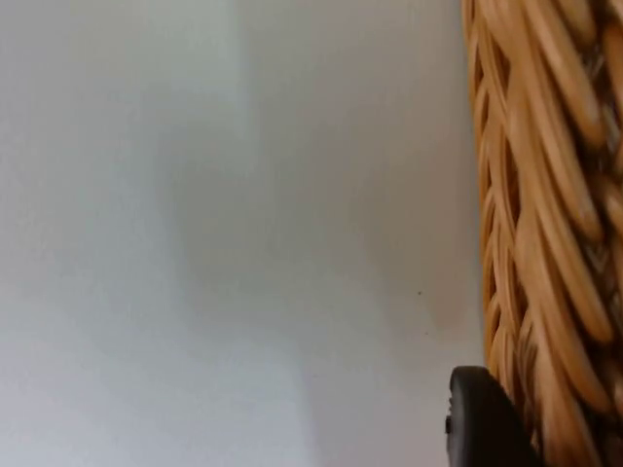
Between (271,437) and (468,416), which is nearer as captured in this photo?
(468,416)

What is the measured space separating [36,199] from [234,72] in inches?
1.96

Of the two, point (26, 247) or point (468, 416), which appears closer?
point (468, 416)

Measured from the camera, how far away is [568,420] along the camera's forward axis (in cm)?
8.2

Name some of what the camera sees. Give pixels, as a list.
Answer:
- basket wall (555, 244)

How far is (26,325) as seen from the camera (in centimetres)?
13.1

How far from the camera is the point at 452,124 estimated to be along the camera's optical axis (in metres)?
0.141

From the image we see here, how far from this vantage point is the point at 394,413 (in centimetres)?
15.3

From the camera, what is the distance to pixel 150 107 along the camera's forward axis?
12.8 centimetres

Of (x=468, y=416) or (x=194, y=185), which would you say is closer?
(x=468, y=416)

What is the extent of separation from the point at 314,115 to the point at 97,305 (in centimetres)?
6.5

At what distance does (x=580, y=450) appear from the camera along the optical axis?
3.21 inches

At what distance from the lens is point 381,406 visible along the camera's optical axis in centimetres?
15.2

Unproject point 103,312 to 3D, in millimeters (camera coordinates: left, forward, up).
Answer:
(47, 134, -15)

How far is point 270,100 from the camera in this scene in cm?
13.3

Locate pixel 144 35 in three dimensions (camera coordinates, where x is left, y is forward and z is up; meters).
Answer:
(0.035, 0.125, 0.043)

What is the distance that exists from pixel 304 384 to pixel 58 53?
0.301 feet
